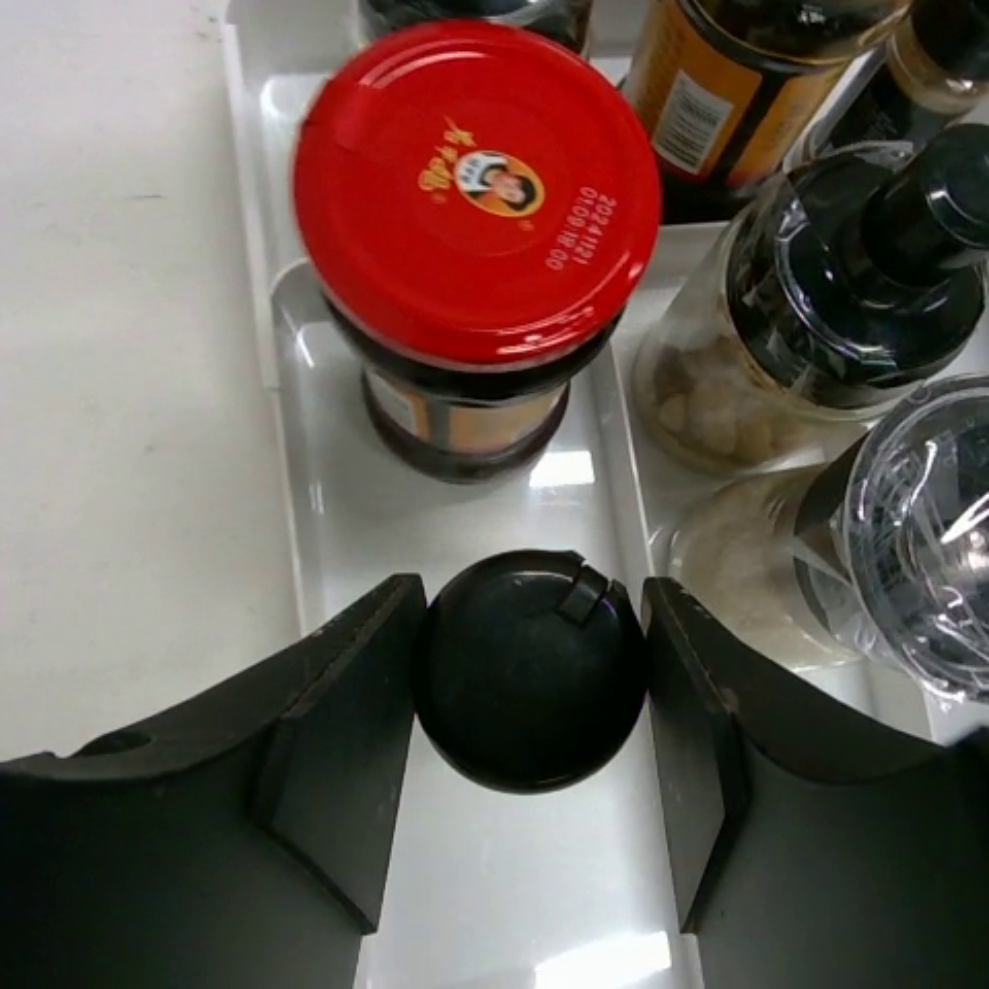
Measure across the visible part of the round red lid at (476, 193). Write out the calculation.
True size ≈ 6.5 cm
Opposite edges: (295, 193), (660, 193)
Size in pixels = 660 − 295 = 365 px
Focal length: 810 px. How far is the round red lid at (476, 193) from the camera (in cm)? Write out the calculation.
Distance from the camera = focal length × true size / size in pixels = 810 × 6.5 / 365 = 14.4 cm
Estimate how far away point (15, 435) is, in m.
0.256
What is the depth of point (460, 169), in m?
0.140
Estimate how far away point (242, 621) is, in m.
0.257
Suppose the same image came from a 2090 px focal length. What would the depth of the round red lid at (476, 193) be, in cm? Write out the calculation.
Distance from the camera = focal length × true size / size in pixels = 2090 × 6.5 / 365 = 37.2 cm
